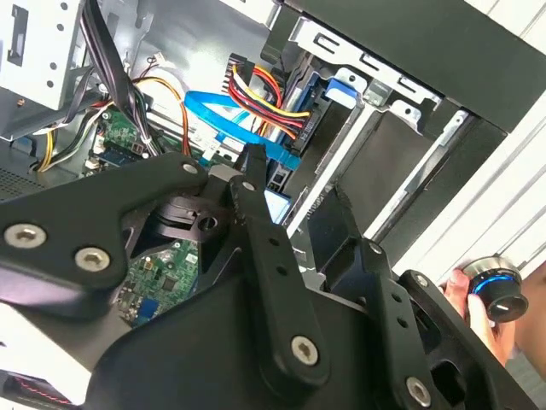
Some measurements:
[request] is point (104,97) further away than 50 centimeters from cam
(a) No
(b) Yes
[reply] (a)
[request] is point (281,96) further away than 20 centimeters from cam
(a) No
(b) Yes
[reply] (b)
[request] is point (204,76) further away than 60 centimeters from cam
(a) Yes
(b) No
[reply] (b)
